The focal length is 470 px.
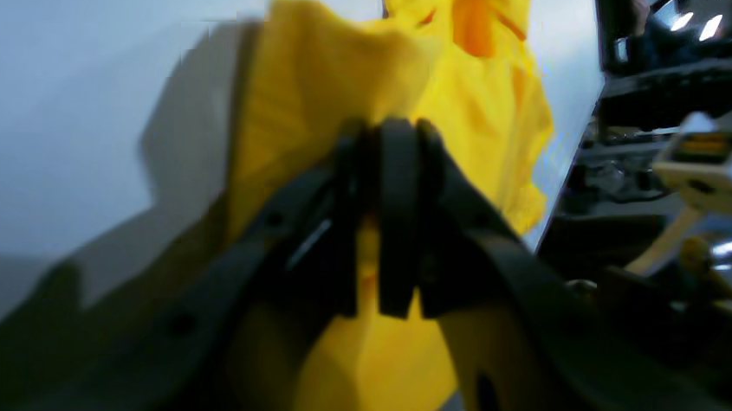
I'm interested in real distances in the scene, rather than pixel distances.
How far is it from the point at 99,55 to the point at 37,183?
1.34 inches

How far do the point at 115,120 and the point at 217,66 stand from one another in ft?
0.12

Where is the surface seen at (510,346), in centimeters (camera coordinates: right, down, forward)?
(2.1, 2.0, 6.9)

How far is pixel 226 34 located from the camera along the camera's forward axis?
14.6 cm

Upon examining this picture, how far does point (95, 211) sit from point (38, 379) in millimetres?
38

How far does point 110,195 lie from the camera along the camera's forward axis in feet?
0.39

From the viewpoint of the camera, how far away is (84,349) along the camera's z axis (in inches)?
4.50

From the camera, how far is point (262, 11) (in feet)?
0.52

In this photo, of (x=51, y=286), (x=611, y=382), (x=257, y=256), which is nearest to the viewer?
(x=611, y=382)

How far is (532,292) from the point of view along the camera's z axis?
0.220 feet

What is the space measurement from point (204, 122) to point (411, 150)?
2.75 inches

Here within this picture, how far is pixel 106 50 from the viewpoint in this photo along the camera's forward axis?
0.383ft

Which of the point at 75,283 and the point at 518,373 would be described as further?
the point at 75,283

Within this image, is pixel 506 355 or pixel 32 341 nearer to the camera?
pixel 506 355

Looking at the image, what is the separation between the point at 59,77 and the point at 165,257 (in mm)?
52

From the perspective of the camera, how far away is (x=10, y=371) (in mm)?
103

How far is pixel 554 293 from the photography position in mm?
67

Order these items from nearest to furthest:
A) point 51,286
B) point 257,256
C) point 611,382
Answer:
point 611,382 → point 257,256 → point 51,286

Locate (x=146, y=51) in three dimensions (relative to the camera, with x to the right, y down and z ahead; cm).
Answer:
(-5.9, -4.1, 12.5)

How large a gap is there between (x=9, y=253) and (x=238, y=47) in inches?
3.34

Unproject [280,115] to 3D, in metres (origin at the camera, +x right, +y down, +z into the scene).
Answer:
(-0.025, -0.026, 0.137)

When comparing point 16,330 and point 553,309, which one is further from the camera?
point 16,330

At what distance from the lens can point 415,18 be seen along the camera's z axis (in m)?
0.23
